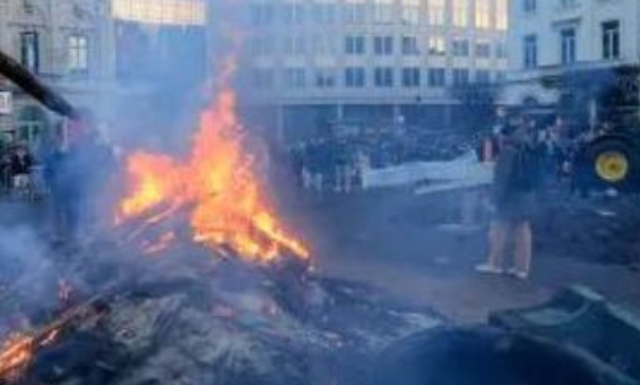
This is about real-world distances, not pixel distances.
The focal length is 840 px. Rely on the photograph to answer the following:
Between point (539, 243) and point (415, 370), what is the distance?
9.59 meters

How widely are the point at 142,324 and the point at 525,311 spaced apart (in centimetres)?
295

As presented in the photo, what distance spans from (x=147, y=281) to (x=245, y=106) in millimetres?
7131

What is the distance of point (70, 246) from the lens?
9.42m

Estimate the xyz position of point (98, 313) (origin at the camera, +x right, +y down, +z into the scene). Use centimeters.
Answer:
(-179, 98, 667)

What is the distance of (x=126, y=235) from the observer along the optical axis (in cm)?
882

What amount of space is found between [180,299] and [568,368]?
3042mm

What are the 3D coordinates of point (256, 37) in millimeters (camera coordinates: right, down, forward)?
(-1302, -3140, 16964)

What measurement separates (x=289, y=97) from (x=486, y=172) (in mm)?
8541

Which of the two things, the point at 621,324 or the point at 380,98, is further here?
the point at 380,98

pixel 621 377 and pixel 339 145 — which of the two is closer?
pixel 621 377

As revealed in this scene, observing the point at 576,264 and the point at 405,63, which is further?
the point at 405,63

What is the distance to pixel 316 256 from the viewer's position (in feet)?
43.0

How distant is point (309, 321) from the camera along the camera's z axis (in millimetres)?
7300

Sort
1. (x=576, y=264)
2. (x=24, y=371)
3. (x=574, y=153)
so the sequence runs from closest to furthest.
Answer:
(x=24, y=371)
(x=576, y=264)
(x=574, y=153)

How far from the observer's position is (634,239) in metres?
14.8

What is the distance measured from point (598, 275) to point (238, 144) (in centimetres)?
506

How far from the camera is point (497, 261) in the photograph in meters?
11.5

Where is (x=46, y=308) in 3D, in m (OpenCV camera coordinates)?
(-2.46, 1.05, 7.38)

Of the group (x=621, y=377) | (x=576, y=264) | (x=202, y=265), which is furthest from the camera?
(x=576, y=264)

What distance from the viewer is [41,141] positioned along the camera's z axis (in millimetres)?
35132

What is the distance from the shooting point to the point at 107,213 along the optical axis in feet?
40.7

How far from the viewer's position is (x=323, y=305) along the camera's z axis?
8049mm
